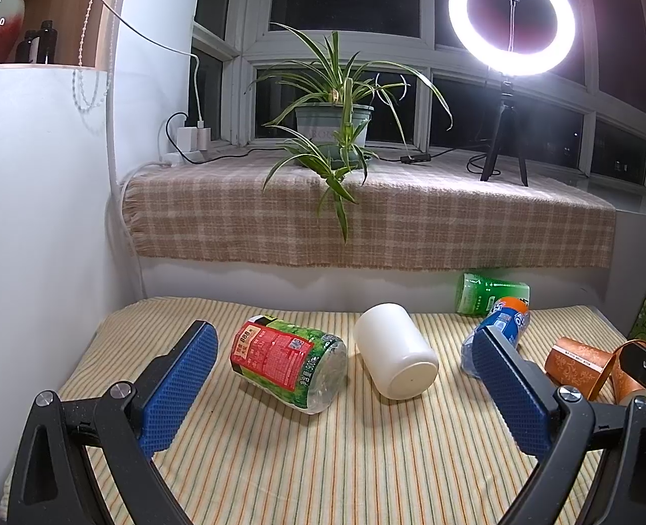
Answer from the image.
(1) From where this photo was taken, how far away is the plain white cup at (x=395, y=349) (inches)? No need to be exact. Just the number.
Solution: 12
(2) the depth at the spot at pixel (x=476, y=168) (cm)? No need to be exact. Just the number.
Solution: 65
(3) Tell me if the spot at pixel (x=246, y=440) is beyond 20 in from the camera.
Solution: No
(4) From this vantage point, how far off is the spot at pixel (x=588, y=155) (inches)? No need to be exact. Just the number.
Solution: 40
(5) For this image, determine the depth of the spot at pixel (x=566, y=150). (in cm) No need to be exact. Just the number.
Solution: 105
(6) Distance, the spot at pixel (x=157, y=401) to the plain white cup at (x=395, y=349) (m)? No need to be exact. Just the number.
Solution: 0.26
